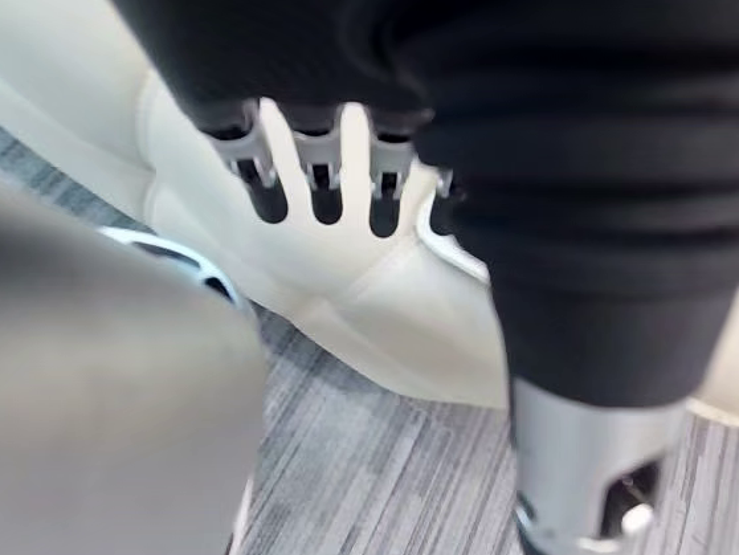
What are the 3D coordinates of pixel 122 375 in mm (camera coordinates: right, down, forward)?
(-65, 26, 107)

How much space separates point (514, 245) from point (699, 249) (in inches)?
0.95

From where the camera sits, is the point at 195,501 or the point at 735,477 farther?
the point at 735,477

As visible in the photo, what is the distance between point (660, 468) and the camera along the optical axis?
0.274ft

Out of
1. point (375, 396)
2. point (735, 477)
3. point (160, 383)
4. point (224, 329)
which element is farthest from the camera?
point (735, 477)

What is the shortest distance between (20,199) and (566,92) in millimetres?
127

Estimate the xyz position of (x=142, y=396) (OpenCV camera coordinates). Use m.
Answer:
(-0.063, 0.033, 0.110)

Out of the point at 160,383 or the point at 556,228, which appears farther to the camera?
the point at 160,383

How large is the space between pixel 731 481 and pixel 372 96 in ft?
4.329

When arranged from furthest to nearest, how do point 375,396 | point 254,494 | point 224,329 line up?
point 375,396 → point 254,494 → point 224,329

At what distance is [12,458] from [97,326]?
33 mm

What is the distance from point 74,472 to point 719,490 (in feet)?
4.201

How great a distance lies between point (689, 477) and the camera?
0.862 m

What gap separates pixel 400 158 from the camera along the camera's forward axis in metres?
0.146

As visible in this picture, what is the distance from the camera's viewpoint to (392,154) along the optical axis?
14.3 centimetres

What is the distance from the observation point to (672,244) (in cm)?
5.4

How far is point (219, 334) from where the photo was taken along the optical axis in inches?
5.34

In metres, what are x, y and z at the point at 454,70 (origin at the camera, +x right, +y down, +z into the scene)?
(0.011, -0.027, 0.053)

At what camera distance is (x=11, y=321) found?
9.2 cm

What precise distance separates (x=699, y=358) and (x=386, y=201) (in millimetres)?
130

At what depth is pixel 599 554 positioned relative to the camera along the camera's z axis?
9.7 centimetres

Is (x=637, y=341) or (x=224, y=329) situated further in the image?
(x=224, y=329)

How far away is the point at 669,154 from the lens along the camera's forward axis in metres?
0.049
